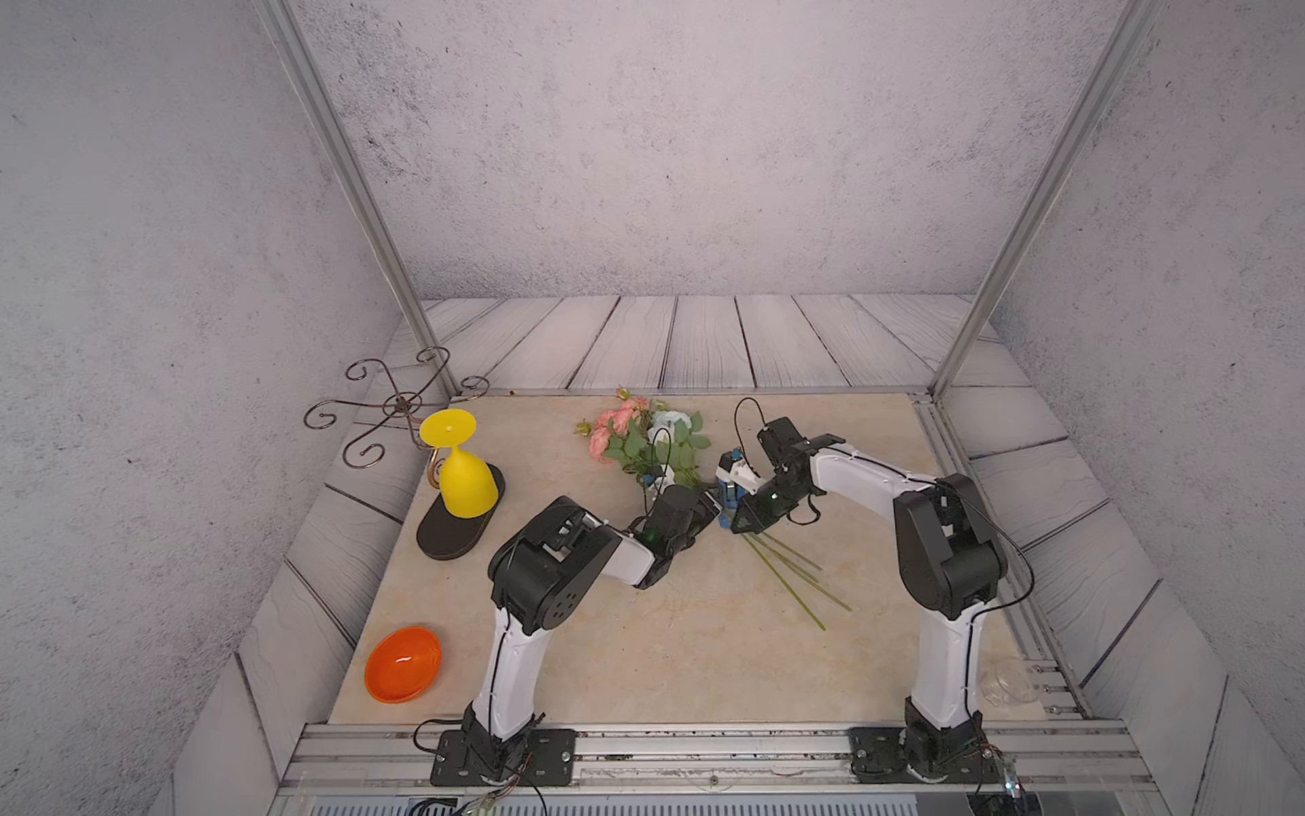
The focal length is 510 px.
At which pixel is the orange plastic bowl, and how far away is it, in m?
(403, 664), 0.817 m
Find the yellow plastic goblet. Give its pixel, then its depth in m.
(470, 492), 0.783 m
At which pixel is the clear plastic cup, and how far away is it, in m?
(1014, 681), 0.812 m
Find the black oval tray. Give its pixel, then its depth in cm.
(438, 533), 97.3 cm
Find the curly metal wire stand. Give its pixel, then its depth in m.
(433, 360), 1.176 m
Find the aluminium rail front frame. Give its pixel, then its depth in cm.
(1059, 759), 75.5 cm
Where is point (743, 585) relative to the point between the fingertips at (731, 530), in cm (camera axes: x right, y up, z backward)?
1.9, -9.9, 1.3
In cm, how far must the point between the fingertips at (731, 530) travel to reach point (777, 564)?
10.3
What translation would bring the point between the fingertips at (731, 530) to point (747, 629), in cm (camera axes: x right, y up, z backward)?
1.8, -15.4, 7.5
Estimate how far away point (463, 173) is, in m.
0.89
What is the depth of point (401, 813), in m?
0.71
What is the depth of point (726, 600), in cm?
90.8
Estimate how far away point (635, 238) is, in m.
0.99
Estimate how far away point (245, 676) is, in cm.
66.4
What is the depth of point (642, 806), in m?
0.71
